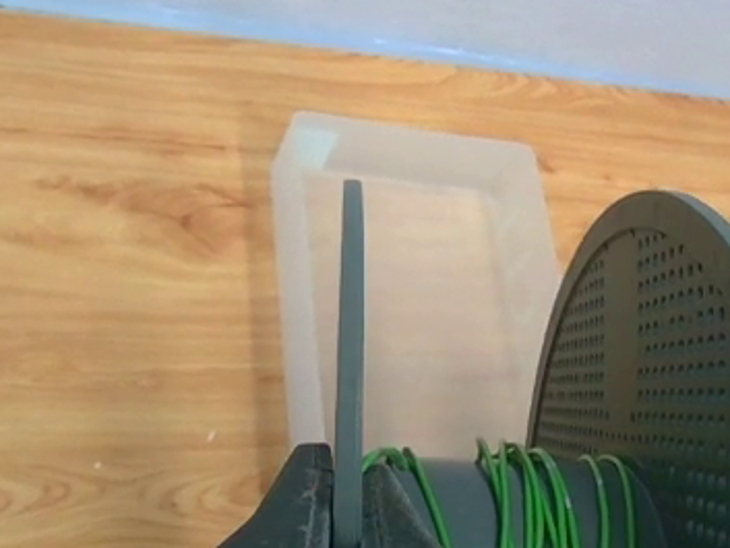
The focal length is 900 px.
Between the spot at column 371, row 480 and the spot at column 203, row 305, how much farther out is the latter in centimeters? Just the number. 41.1
If you measured straight from the spot at column 189, row 240 to the spot at column 586, row 75 with a ruler, what would you get in centimeters? Just the number. 39.0
How far does the camera sit from the spot at column 515, row 149 in centimeters? Just the number. 62.1
Can you tell me whether the spot at column 586, row 75 or the spot at column 189, row 240 is closer to the camera? spot at column 189, row 240
